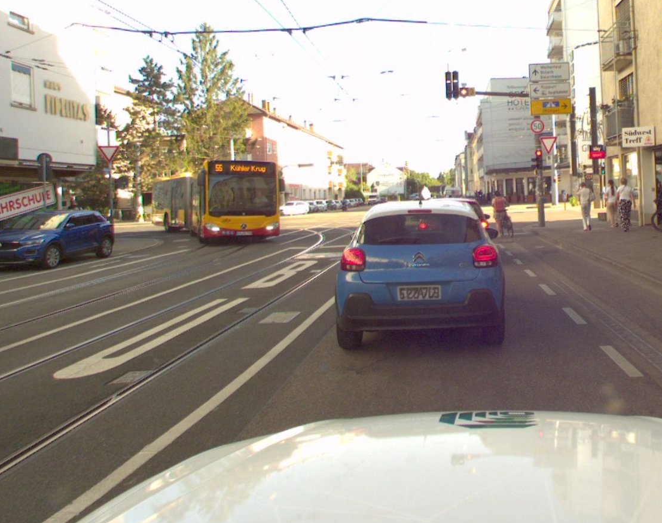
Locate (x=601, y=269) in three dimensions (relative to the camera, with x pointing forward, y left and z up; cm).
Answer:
(1032, -517, -21)

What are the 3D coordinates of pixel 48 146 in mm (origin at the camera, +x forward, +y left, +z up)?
(24760, 10049, 4433)

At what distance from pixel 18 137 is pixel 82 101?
4.11 meters

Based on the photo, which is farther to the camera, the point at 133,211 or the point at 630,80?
the point at 133,211

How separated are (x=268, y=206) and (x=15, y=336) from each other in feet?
46.6

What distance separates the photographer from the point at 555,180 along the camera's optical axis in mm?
54444

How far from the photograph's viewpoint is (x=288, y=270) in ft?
42.7

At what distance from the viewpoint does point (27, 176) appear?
26358mm

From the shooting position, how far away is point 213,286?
1148 cm

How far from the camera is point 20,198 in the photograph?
25927 mm

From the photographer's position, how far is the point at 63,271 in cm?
1759

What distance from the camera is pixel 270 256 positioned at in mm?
16618

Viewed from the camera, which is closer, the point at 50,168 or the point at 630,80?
the point at 630,80

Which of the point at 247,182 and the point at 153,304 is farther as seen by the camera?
the point at 247,182

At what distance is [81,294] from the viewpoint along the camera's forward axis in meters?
11.8

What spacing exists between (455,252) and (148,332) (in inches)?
157

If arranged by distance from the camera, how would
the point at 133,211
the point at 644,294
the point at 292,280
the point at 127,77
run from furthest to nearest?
the point at 133,211 > the point at 127,77 > the point at 292,280 > the point at 644,294

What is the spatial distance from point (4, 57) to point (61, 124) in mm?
3876

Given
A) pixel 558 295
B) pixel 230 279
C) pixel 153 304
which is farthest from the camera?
pixel 230 279

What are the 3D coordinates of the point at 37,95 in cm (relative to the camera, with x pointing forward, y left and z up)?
(2414, 1026, 617)

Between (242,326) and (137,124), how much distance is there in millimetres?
62137

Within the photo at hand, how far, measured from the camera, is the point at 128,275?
1455cm

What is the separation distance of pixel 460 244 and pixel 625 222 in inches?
525
